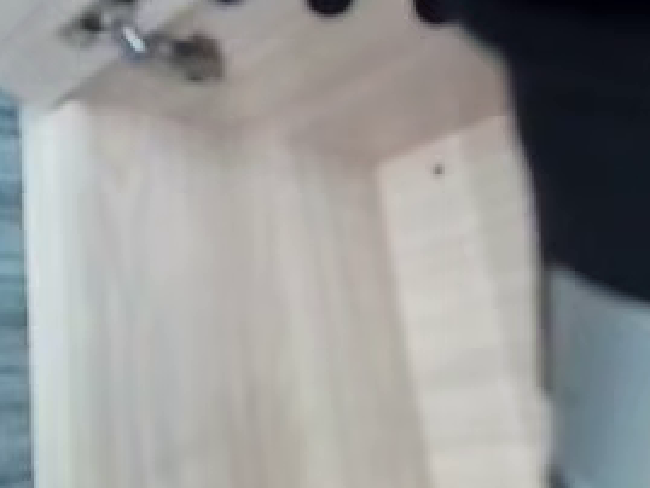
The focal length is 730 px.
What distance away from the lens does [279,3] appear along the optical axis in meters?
0.418

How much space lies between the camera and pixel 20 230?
0.535 m

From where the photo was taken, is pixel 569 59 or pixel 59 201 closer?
pixel 569 59

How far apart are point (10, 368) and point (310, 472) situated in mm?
236

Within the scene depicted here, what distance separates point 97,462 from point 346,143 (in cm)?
35.5

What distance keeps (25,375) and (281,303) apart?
19.8cm

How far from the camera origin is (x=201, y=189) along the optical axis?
0.572 m

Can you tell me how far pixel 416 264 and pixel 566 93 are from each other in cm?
67.3

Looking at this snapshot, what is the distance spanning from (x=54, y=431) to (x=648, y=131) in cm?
50.6

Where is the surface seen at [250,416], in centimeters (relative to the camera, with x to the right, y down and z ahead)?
(-5.6, 12.5, 55.6)

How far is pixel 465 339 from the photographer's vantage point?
0.682 meters

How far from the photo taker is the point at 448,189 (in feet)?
2.286

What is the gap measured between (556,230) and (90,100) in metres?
0.504

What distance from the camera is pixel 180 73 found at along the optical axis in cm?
47.1

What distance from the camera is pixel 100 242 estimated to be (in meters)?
0.500

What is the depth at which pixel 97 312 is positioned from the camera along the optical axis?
488 mm

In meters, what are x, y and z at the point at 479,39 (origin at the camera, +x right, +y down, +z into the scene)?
(0.012, -0.015, 0.053)

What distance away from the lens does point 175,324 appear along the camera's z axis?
528 mm

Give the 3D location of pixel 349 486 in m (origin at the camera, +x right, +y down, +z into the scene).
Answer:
(0.019, 0.193, 0.612)
